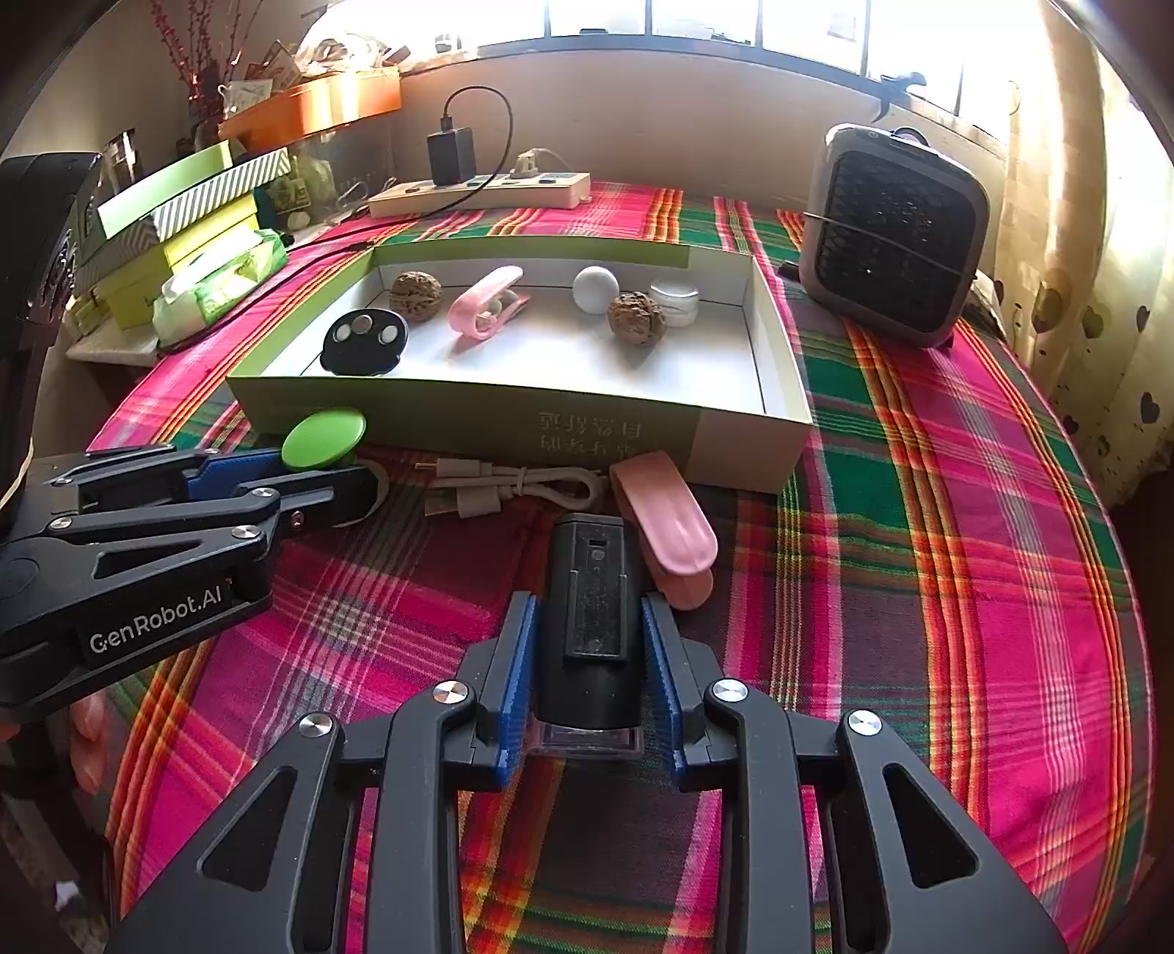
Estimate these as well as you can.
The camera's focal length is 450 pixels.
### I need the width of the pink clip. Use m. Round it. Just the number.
0.02

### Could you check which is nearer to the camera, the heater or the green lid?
green lid

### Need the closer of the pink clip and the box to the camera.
pink clip

